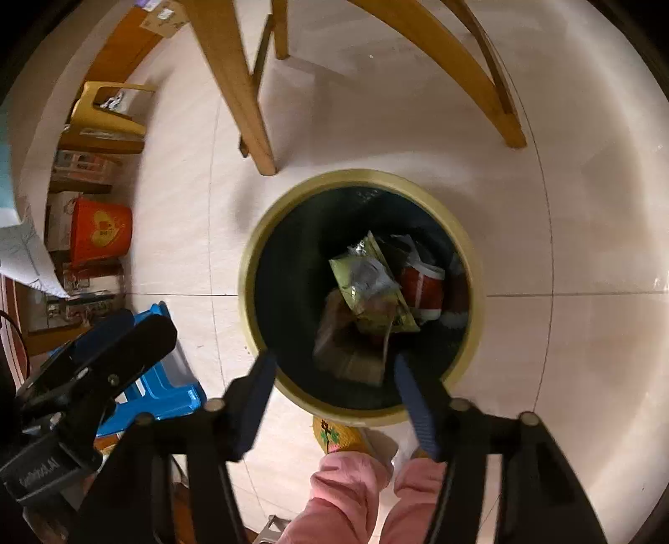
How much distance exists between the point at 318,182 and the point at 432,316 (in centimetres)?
25.5

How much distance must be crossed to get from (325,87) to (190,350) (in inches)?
32.59

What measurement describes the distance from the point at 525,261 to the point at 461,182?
0.173 metres

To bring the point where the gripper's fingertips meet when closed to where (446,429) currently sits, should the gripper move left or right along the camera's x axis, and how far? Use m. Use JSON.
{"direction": "right", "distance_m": 0.036}

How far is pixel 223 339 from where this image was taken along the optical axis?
629 millimetres

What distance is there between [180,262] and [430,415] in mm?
798

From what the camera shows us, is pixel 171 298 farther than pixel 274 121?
Yes

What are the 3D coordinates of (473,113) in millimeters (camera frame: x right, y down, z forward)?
(254, -320, 336)

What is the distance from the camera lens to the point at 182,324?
0.711 metres

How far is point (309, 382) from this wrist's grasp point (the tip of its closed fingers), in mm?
159

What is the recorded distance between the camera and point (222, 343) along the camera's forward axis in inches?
24.89

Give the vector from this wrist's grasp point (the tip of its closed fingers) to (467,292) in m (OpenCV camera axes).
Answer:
(0.104, -0.034, 0.056)

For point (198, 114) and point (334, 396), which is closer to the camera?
point (334, 396)

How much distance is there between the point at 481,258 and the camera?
373 millimetres

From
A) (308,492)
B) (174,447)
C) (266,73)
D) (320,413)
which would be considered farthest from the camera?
(308,492)

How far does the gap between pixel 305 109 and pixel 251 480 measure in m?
1.133

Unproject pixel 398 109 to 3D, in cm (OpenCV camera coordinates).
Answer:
(12.1, -34.2, 39.1)

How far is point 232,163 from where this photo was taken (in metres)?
0.560

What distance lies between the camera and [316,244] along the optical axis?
1.076 feet

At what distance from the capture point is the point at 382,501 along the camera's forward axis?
1.559 feet

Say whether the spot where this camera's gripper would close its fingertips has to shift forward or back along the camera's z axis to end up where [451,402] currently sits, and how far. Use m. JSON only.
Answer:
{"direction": "back", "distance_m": 0.049}

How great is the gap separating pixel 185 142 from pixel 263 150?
52.6 cm

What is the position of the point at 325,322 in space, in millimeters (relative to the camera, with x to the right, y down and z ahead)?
(-15, 47, 363)

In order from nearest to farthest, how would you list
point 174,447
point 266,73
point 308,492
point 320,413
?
point 174,447 < point 320,413 < point 266,73 < point 308,492

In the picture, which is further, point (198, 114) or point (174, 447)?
point (198, 114)

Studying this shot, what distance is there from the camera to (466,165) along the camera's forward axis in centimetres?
36.1

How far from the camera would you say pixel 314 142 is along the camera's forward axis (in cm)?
46.6
